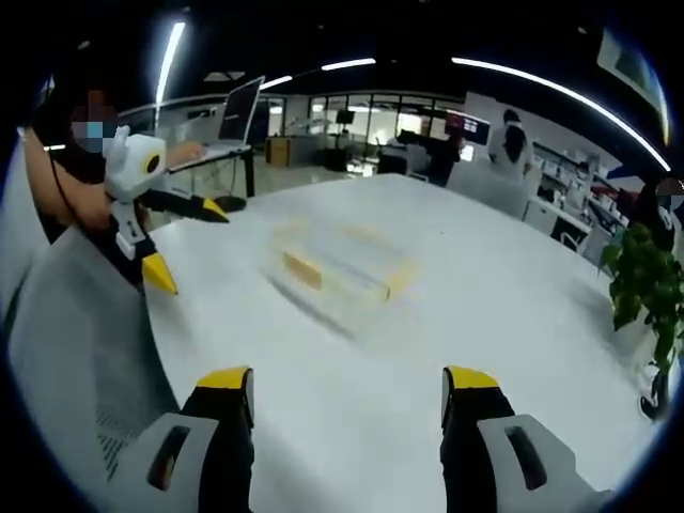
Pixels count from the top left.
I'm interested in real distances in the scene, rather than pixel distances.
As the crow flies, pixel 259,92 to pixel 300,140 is 453 cm.
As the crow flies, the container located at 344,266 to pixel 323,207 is 28 cm.
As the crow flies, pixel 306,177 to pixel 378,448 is 424 cm.
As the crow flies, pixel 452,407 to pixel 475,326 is 25 cm.
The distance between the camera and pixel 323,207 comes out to 59 cm.
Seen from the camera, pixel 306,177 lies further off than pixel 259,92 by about 343 cm.
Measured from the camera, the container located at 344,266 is 37 cm away.
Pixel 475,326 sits 27 cm from the camera.
